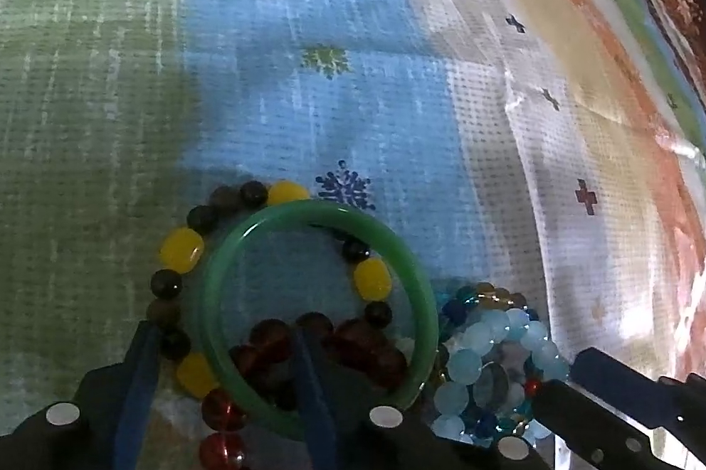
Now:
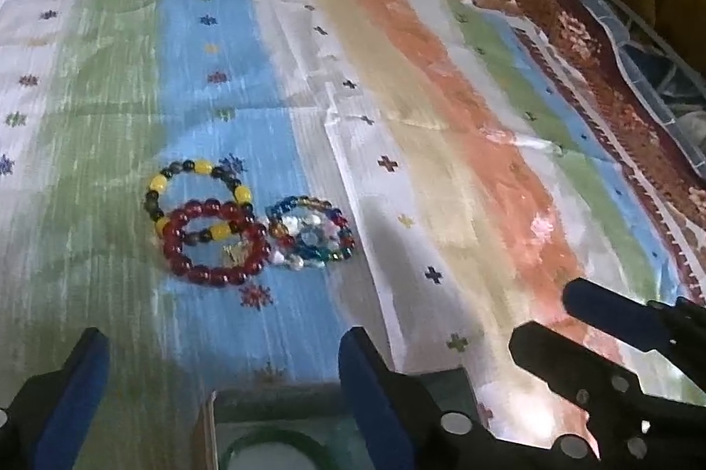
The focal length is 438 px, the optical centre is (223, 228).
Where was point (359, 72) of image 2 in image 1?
[518, 5]
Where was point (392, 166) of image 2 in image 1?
[591, 203]
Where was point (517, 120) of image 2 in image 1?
[668, 109]
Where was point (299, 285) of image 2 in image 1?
out of view
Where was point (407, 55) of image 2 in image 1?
out of view
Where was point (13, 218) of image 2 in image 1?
out of view
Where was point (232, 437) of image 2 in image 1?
out of view
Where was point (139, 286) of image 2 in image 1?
out of view
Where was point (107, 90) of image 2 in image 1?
out of view
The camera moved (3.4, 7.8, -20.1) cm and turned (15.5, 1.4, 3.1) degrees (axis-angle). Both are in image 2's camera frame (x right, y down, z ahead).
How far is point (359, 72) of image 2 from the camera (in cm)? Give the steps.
Match in image 1: (518, 5)
Lens distortion: too large to triangulate
Estimated depth ≈ 45.8 cm
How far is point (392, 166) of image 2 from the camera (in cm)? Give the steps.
Match in image 1: (591, 203)
Lens distortion: too large to triangulate
Estimated depth ≈ 37.2 cm
